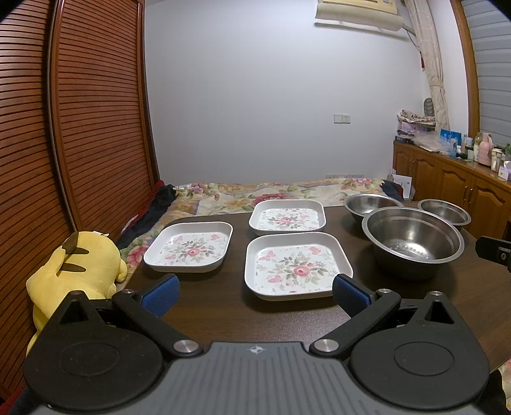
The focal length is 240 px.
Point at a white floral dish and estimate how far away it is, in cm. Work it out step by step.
Pixel: (290, 265)
Edges: (244, 270), (349, 262)
Size in the image = √((349 − 244)² + (270 − 262)²) = 105 px
Real size ≈ 14.9 cm
Distance from the camera = focal length × real size ÷ size in the image = 240 × 14.9 ÷ 105 = 34.1 cm
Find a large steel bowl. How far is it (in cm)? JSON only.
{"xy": [412, 241], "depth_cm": 36.2}
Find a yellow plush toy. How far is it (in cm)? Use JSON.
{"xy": [87, 262], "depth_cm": 57.2}
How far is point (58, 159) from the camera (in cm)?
57.9
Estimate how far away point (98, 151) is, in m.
0.812
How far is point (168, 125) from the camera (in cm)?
205.0
